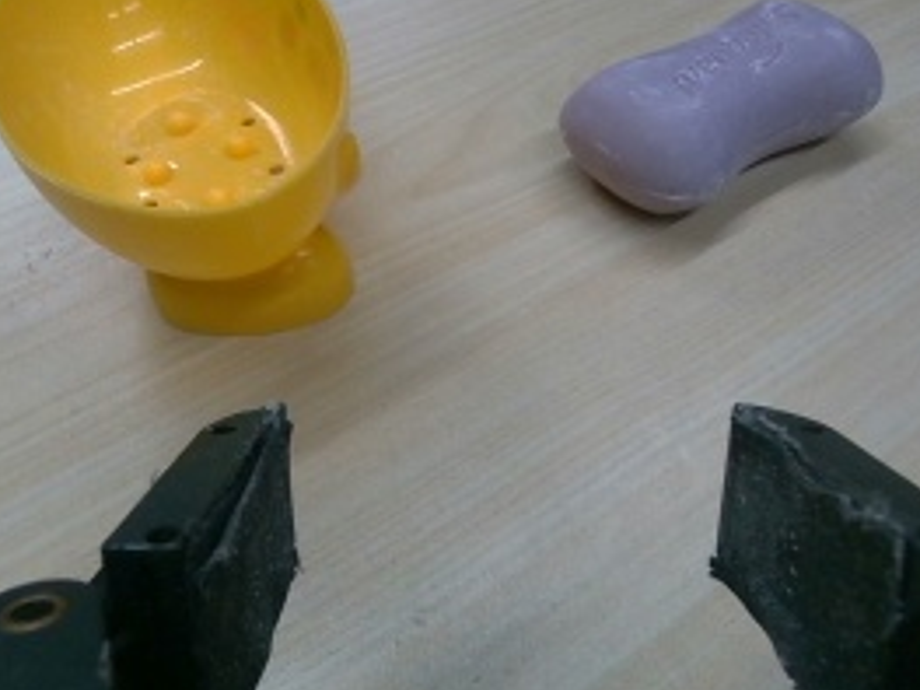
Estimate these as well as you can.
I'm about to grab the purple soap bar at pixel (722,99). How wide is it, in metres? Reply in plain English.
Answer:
Edge to edge, the purple soap bar at pixel (722,99) spans 0.04m.
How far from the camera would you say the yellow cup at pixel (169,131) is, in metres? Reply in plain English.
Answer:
The estimated depth of the yellow cup at pixel (169,131) from the camera is 0.19m.
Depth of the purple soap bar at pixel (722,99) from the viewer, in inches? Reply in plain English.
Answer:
The range from the camera to the purple soap bar at pixel (722,99) is 8in.
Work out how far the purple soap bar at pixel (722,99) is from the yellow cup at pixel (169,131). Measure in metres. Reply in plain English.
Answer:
Straight-line distance, the purple soap bar at pixel (722,99) to the yellow cup at pixel (169,131): 0.14m.
